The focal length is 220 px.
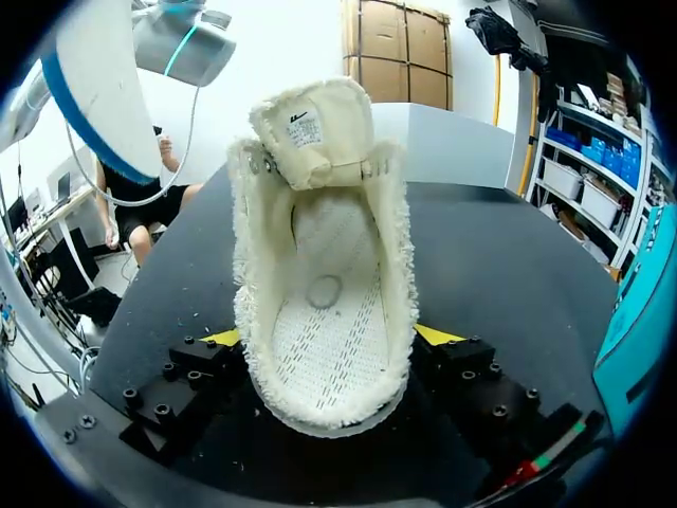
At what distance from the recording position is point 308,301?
4.82 inches

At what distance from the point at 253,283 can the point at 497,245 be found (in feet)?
0.81

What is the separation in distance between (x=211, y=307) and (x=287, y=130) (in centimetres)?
12.9

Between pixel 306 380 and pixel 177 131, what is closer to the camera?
pixel 306 380

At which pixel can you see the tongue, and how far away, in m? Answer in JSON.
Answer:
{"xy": [313, 121], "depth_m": 0.114}

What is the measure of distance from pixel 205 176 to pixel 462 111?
2.01m

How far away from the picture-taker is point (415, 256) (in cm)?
19.1

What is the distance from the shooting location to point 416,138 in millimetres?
324

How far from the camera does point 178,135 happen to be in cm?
113.1

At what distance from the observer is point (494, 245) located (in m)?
0.21

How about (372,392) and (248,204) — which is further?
(248,204)

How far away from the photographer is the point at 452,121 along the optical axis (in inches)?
12.09

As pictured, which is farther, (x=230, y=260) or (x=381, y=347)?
(x=230, y=260)

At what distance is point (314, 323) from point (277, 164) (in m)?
0.09

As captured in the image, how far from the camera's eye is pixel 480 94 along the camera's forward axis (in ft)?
4.00

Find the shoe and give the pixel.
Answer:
(323, 245)

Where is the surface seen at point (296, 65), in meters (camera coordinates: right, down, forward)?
(-0.271, -1.176, 1.040)

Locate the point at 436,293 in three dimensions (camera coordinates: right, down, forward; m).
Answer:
(0.072, 0.032, 0.154)

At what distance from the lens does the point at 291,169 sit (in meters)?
0.13
